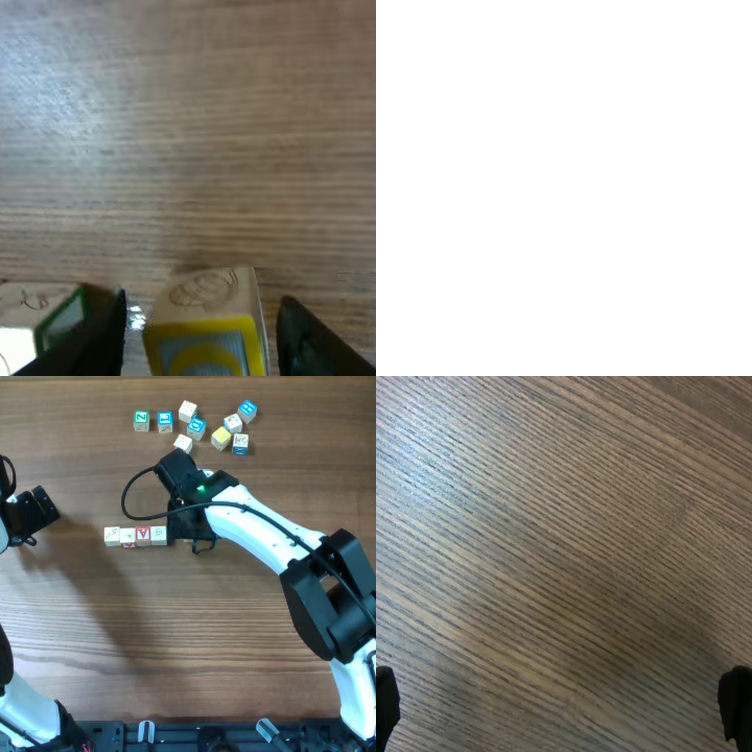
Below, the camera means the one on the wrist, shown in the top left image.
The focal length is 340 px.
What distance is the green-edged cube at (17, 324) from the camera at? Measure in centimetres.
10
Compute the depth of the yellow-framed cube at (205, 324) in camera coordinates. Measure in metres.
0.07
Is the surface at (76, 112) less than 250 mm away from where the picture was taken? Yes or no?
Yes.
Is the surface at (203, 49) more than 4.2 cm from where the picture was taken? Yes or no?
Yes.
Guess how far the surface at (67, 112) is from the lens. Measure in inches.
4
